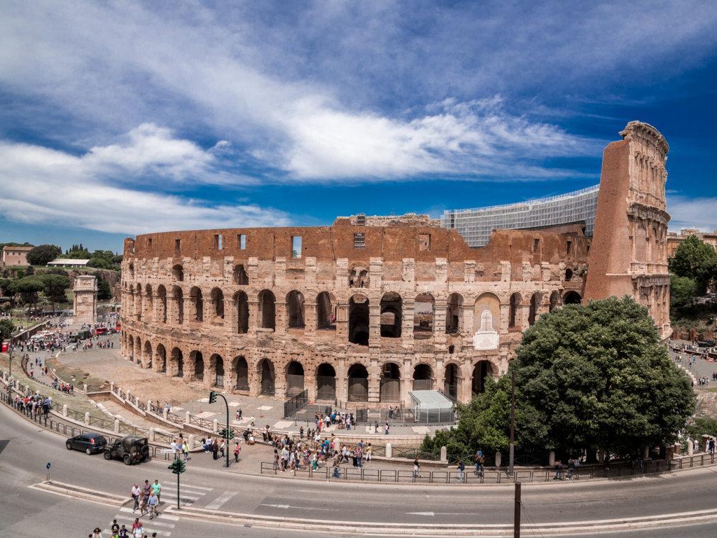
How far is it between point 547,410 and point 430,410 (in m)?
9.45

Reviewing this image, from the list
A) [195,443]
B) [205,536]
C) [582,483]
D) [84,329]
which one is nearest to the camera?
[205,536]

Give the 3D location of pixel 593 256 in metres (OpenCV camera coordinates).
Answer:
(21.06, -1.15, 40.56)

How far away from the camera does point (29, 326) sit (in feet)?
238

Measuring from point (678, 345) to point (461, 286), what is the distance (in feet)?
146

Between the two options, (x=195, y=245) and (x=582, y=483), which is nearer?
(x=582, y=483)

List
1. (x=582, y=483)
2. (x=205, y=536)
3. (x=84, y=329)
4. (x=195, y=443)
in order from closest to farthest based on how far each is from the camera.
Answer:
(x=205, y=536)
(x=582, y=483)
(x=195, y=443)
(x=84, y=329)

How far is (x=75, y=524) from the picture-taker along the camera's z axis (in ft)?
61.2

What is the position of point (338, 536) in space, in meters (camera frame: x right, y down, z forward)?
(-0.80, 10.74, 18.21)

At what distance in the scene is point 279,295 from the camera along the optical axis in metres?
38.1

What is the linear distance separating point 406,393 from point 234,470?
50.7ft

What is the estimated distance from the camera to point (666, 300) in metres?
48.2

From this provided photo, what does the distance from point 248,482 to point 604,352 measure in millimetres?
19986

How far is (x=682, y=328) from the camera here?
6955 cm

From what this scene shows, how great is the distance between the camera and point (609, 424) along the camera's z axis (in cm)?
2299

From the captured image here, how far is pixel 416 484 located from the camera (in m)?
23.1

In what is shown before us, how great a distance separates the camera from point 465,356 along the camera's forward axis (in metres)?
37.4

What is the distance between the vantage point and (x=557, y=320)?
27.3 m

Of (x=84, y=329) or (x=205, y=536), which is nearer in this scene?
(x=205, y=536)

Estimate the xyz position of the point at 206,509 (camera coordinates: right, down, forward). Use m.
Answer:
(-6.69, 10.57, 20.00)

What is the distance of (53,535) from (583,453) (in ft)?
87.2

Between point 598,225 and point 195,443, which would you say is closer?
point 195,443

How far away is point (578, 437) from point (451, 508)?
828cm
